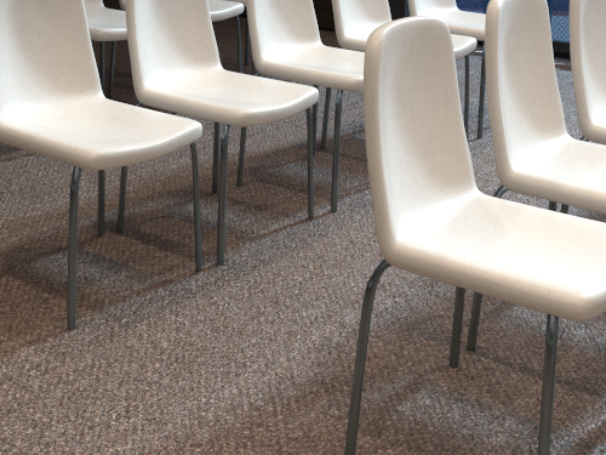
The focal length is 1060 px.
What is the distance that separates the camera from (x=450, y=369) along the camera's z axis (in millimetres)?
2763

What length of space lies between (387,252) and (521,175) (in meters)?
0.63

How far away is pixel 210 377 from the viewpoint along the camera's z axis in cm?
266

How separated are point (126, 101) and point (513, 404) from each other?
2957mm

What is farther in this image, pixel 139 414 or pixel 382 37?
pixel 139 414

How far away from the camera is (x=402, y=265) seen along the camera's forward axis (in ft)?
7.26

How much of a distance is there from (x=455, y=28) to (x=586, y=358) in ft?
7.17

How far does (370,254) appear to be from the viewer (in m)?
3.43

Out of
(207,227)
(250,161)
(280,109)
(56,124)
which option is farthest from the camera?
(250,161)

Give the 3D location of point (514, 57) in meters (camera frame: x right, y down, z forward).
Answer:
(0.57, -0.45, 2.86)

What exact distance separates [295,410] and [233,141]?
2139 millimetres

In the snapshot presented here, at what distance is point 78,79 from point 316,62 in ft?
3.55

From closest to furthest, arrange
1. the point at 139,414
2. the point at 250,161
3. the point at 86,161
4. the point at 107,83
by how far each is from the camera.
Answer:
the point at 139,414, the point at 86,161, the point at 250,161, the point at 107,83

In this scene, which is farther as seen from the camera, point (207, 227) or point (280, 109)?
point (207, 227)

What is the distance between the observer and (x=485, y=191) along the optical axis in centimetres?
406

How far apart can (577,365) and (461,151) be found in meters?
0.68

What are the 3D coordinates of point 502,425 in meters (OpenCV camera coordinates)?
(0.44, 0.43, 2.53)

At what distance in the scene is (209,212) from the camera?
3701mm

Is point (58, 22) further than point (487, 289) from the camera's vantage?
Yes

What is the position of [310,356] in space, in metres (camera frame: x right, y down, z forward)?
(0.02, 0.31, 2.79)

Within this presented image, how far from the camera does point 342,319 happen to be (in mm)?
2988

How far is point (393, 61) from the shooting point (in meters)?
2.28

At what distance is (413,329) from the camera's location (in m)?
2.96
